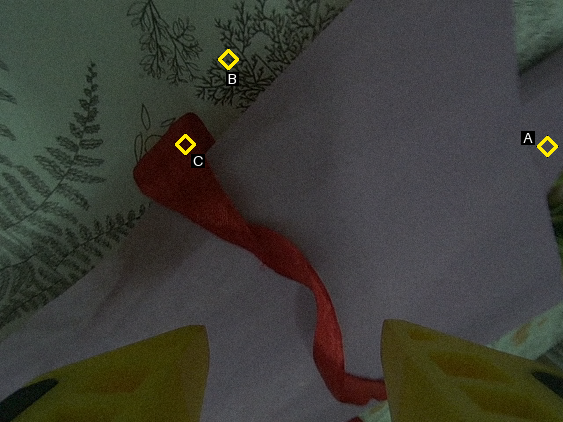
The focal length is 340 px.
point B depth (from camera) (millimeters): 105
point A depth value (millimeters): 172
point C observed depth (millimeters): 92
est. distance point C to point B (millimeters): 33
